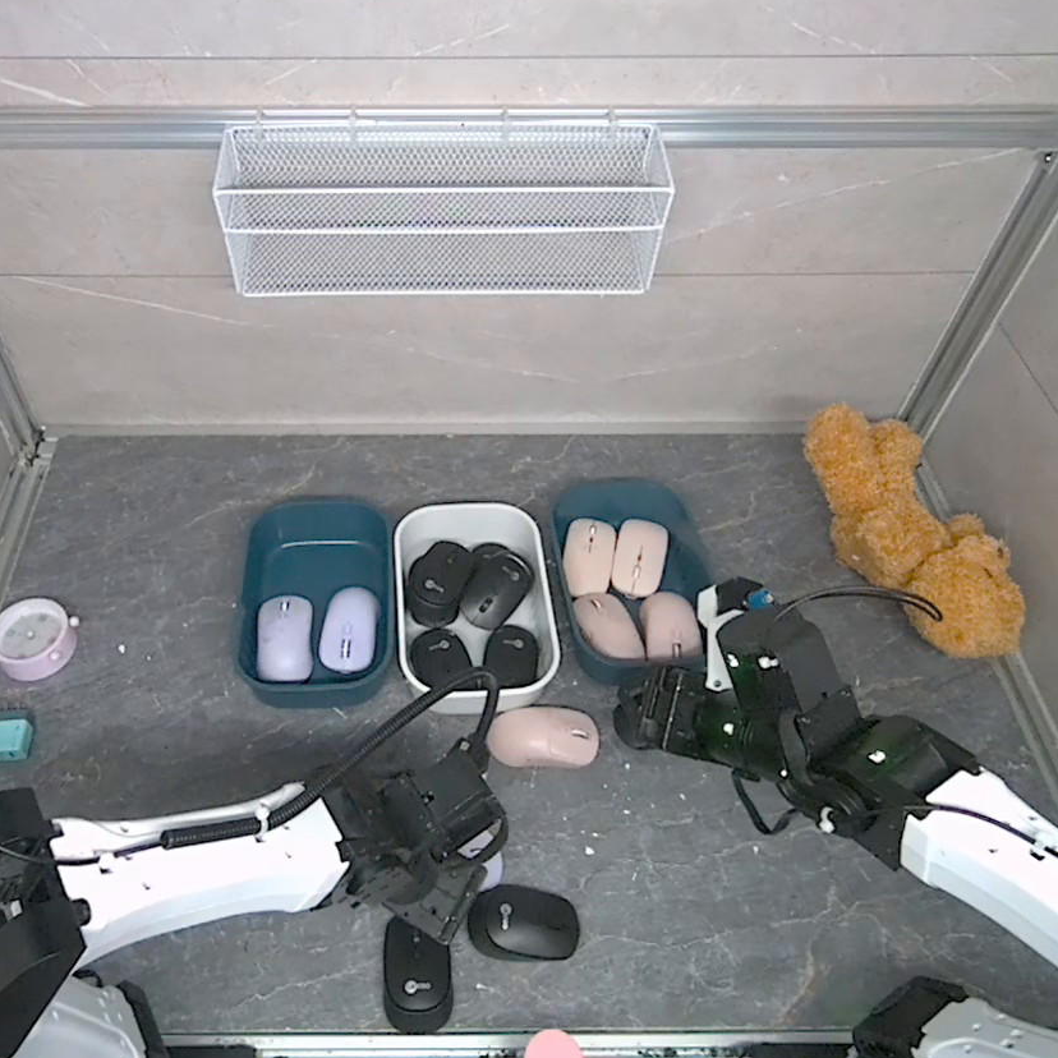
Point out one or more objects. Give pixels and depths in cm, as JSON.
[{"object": "pink mouse", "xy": [601, 619], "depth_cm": 100.4}, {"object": "purple round alarm clock", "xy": [33, 639], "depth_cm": 100.4}, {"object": "white wire mesh basket", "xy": [309, 220], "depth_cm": 90.2}, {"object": "brown teddy bear", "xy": [960, 584], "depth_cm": 96.4}, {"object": "small teal cube", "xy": [5, 739], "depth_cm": 93.3}]
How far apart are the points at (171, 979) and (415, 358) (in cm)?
73.9
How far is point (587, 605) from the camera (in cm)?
102.8
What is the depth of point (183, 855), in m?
0.500
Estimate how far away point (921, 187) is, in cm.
100.2
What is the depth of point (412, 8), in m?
0.857
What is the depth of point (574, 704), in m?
0.980
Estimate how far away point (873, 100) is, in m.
0.931
